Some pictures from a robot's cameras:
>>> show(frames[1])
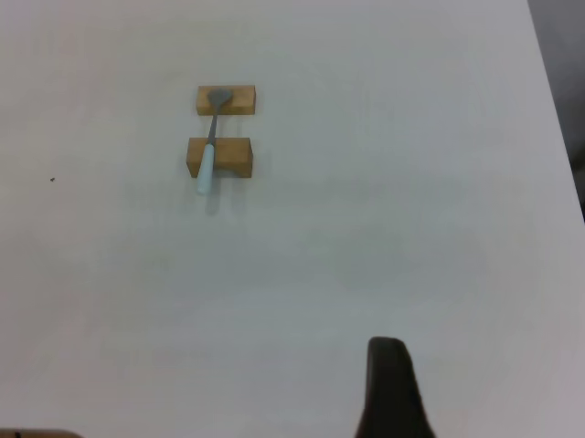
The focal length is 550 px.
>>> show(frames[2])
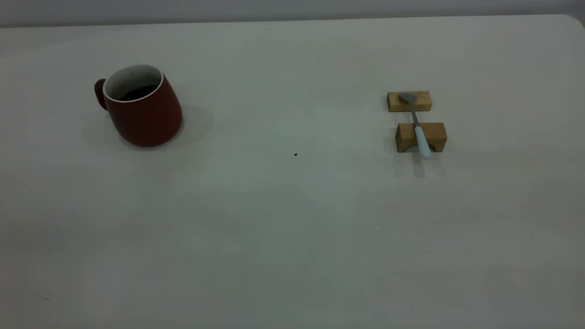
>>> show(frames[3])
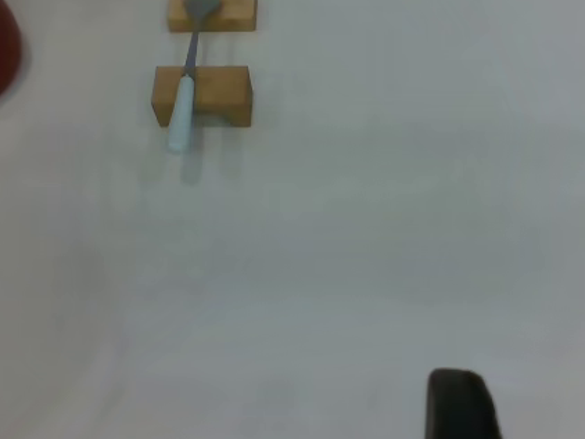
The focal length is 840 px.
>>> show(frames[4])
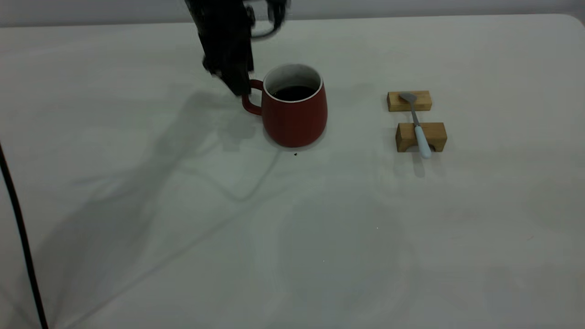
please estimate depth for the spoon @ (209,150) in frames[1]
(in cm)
That's 52.5 cm.
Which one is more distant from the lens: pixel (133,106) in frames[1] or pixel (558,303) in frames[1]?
Pixel (133,106) in frames[1] is farther.
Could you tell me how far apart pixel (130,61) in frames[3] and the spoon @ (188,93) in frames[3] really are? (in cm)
Roughly 8.0 cm.
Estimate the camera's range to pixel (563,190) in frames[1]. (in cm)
Approximately 52.7 cm.
